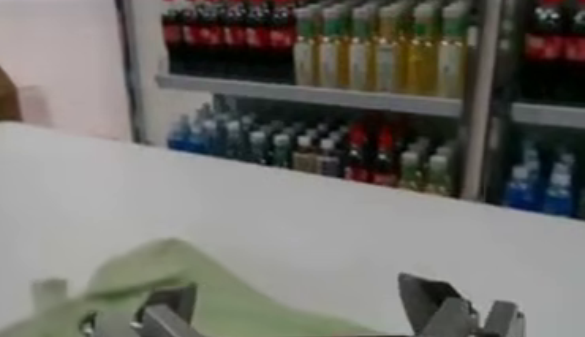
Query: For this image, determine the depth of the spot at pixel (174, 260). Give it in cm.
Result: 43.8
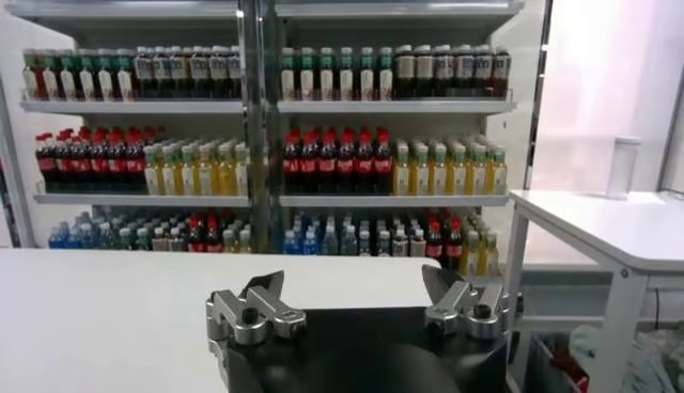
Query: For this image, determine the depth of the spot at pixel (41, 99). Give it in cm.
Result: 136.6
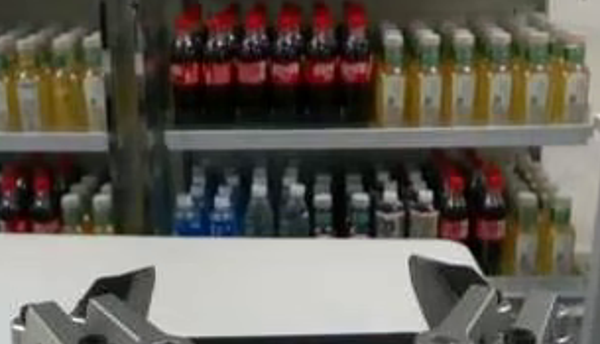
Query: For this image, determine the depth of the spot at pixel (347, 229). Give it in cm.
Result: 141.6
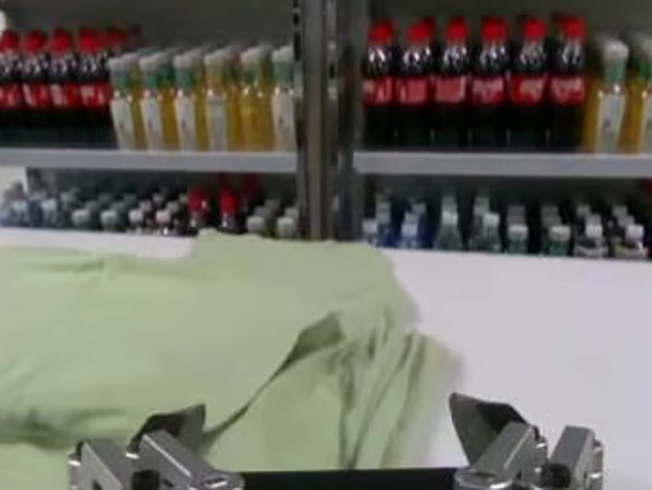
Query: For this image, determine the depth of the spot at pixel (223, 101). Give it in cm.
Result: 131.7
